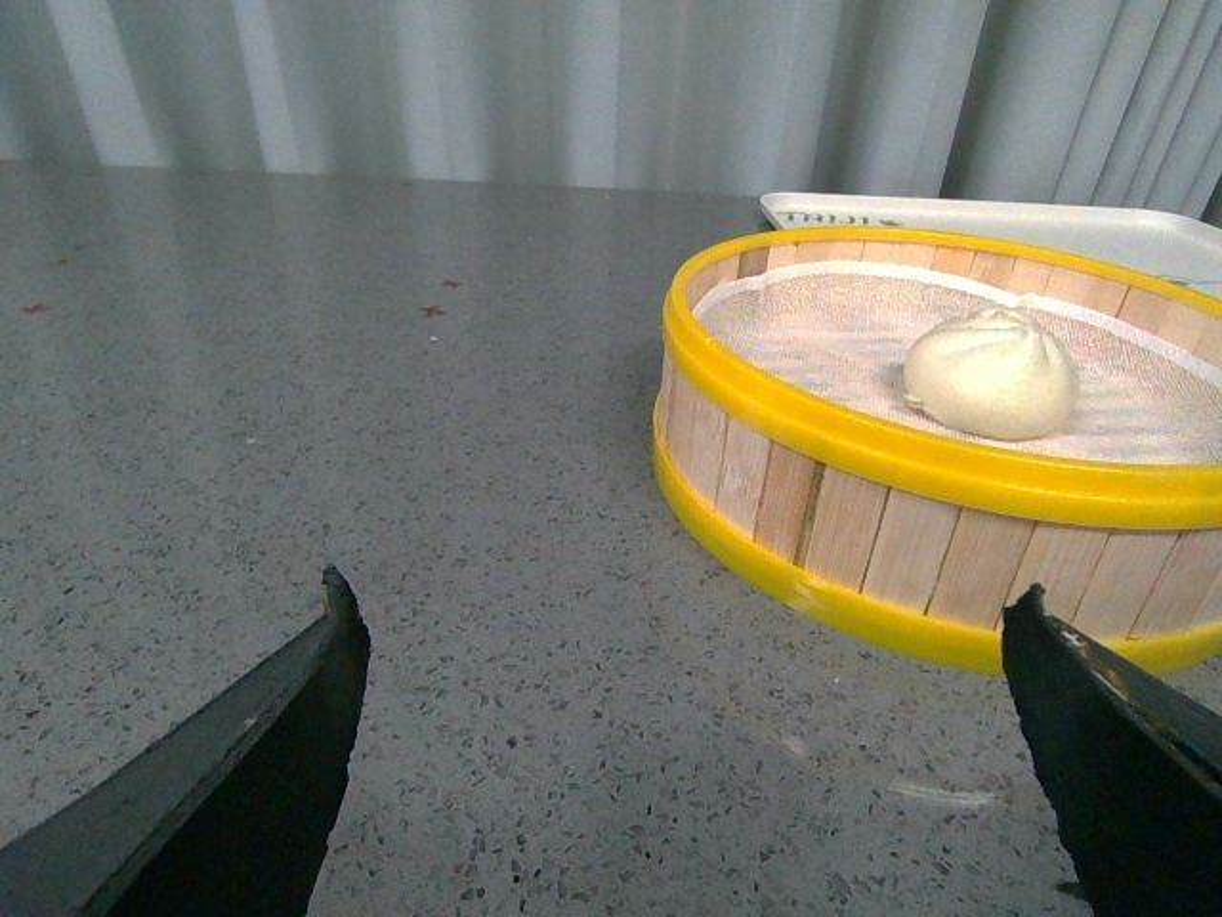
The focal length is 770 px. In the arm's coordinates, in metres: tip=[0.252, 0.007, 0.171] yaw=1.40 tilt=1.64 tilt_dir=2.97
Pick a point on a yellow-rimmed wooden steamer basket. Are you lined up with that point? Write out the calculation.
Yellow-rimmed wooden steamer basket: at (898, 518)
Going straight down, the gripper lands: below the image
Gap right in the image ≈ 0.067 m
Gap up in the image ≈ 0.089 m
Image right, in the arm's axes = (cos(yaw), sin(yaw)) = (cos(1.40), sin(1.40)) = (0.170, 0.985)
Image up, in the arm's axes = (-sin(yaw), cos(yaw)) = (-0.985, 0.170)
Move = gap right · image right + gap up · image up = 0.067 · (0.170, 0.985) + 0.089 · (-0.985, 0.170) = (-0.076, 0.081) m
New position = tip + move = (0.252, 0.007) + (-0.076, 0.081) = (0.176, 0.088) m
Length of the move = √((-0.076)² + 0.081²) = 0.111 m
Lined up (within 0.02 m)? 0.111 ≥ 0.02, so no
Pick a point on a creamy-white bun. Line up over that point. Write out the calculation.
Creamy-white bun: at (991, 375)
Going straight down, the gripper lands: below the image
Gap right in the image ≈ 0.121 m
Gap up in the image ≈ 0.161 m
Image right, in the arm's axes = (cos(yaw), sin(yaw)) = (cos(1.40), sin(1.40)) = (0.170, 0.985)
Image up, in the arm's axes = (-sin(yaw), cos(yaw)) = (-0.985, 0.170)
Move = gap right · image right + gap up · image up = 0.121 · (0.170, 0.985) + 0.161 · (-0.985, 0.170) = (-0.138, 0.147) m
New position = tip + move = (0.252, 0.007) + (-0.138, 0.147) = (0.114, 0.154) m
Length of the move = √((-0.138)² + 0.147²) = 0.202 m
Lined up already (within 0.02 m)? 0.202 ≥ 0.02, so no
